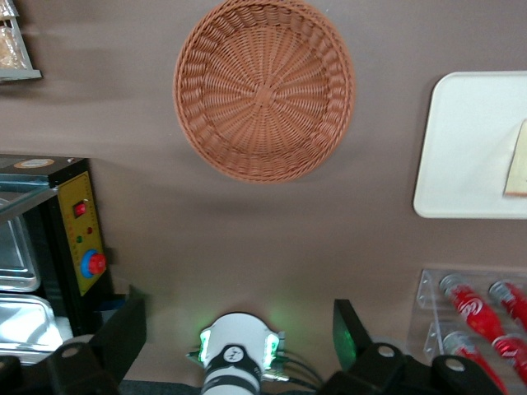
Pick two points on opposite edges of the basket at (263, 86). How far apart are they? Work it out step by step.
Actual size: about 29.3 cm
Opposite edges: (172, 91), (355, 91)
Size in pixels = 355 - 172 = 183 px
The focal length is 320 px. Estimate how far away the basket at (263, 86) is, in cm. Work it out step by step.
Depth = focal length * actual size / size in pixels = 320 * 29.3 / 183 = 51.2 cm
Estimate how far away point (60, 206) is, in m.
0.545
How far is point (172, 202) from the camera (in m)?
0.655
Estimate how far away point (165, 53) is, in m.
0.547
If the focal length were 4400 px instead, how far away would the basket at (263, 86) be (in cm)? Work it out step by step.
Depth = focal length * actual size / size in pixels = 4400 * 29.3 / 183 = 704.5 cm
